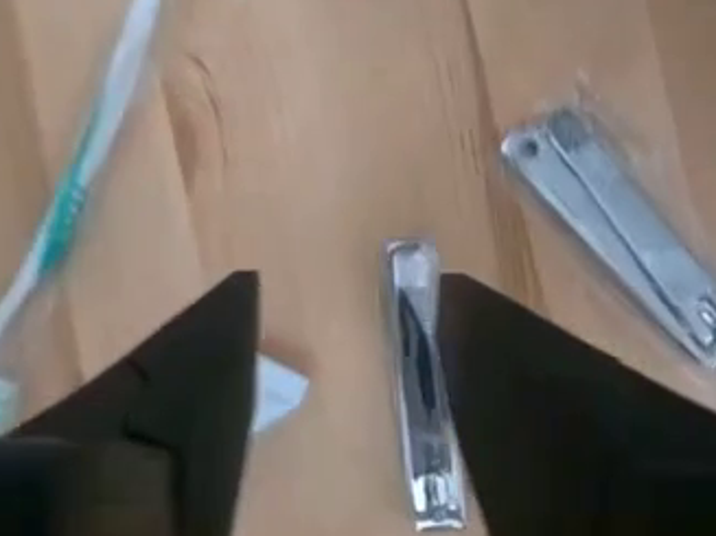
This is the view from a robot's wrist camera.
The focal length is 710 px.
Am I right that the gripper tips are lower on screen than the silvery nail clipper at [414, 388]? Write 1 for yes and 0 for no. 0.
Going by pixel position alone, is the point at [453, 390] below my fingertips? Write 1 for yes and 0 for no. 1.
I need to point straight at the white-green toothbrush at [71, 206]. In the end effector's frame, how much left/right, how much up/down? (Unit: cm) The gripper should go 8.0 cm to the left and 3.1 cm down.
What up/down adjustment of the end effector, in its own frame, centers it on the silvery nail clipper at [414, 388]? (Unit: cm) The up/down move of the end effector in its own frame that lines it up with the silvery nail clipper at [414, 388] is 7.5 cm down.
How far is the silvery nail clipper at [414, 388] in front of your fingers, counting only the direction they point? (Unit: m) About 0.076 m, forward only.
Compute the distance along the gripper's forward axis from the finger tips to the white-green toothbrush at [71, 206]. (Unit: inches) Around 4.2 in to go.
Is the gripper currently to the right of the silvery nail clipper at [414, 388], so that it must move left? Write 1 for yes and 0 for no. 0
